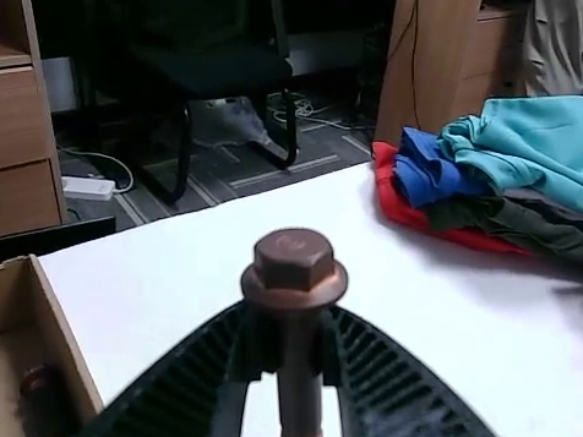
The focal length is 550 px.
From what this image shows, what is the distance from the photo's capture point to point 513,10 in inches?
79.86

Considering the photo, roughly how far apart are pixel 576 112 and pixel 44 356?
48.2 centimetres

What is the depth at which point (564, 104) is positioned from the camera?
51.3cm

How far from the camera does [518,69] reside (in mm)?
2252

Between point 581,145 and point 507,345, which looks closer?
point 507,345

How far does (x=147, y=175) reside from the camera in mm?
2041

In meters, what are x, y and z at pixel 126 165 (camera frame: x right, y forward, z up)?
(-0.615, 2.109, 0.197)

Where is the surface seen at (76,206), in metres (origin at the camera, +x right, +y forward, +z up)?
(-0.708, 1.872, 0.041)

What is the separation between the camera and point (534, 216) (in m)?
0.428

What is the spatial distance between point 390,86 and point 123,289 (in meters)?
2.103

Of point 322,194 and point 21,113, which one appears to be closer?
point 322,194

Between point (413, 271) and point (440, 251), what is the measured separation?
4.0 centimetres

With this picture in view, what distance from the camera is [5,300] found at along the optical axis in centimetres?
34.5

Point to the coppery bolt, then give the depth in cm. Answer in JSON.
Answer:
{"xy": [294, 272], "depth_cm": 11.7}

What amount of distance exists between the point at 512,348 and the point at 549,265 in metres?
0.118

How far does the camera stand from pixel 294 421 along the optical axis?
139 millimetres

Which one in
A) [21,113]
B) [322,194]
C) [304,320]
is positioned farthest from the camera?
[21,113]

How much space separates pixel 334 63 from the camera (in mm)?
3042
